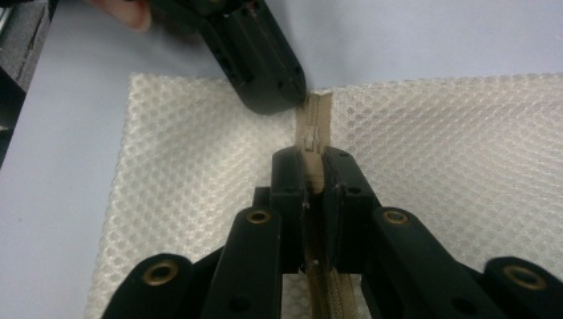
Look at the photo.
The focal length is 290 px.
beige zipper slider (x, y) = <314, 142>
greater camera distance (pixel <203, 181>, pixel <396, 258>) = Pixel <203, 181>
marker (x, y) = Not in the image
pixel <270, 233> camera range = 62 mm
